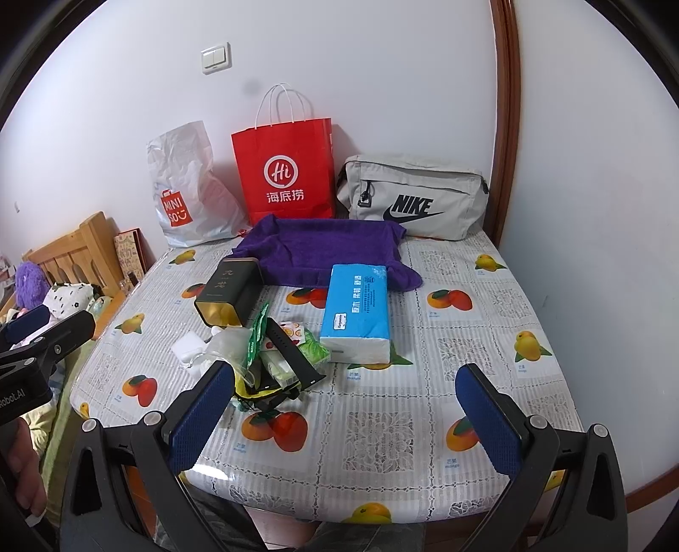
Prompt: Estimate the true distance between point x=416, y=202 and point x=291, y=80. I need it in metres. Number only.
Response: 0.466

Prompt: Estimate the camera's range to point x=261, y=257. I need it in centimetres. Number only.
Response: 54.4

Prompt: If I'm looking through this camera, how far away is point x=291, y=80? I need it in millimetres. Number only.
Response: 512

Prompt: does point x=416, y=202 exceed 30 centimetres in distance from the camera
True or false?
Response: True.

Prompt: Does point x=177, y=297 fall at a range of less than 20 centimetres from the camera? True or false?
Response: False.

